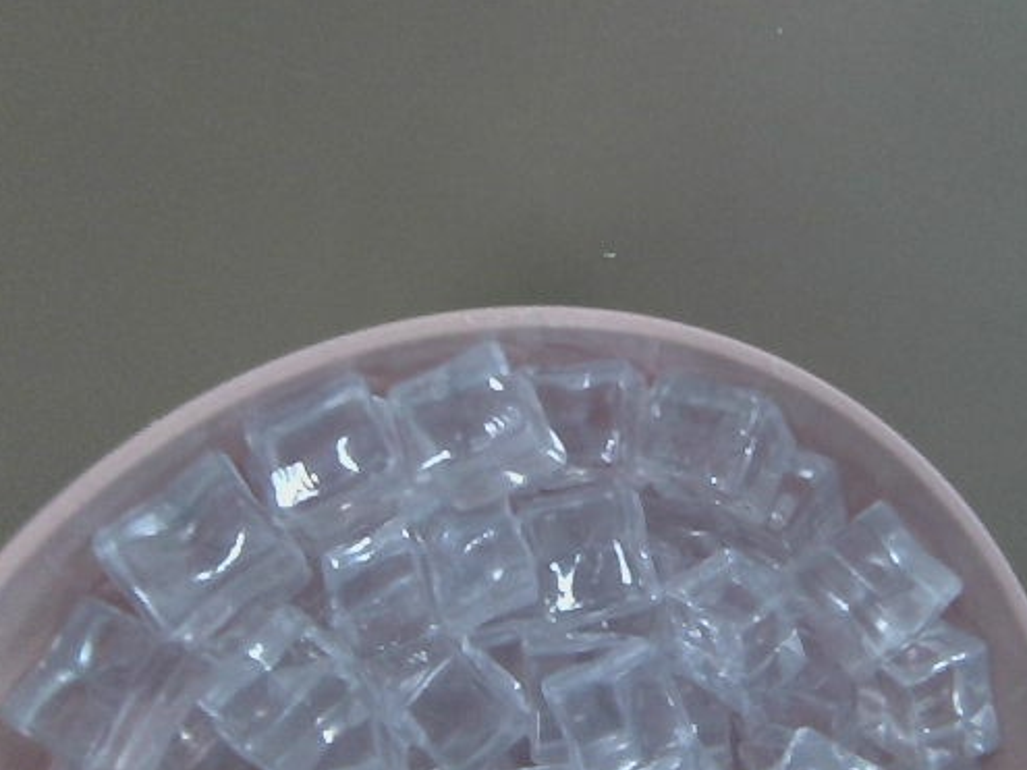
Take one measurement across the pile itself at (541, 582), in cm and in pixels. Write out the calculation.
Actual span ≈ 14.4 cm
Endpoints: (115, 582), (957, 582)
Span in pixels = 957 − 115 = 842 px
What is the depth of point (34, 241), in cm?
21.8
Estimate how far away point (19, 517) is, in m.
0.217
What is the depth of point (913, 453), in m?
0.168
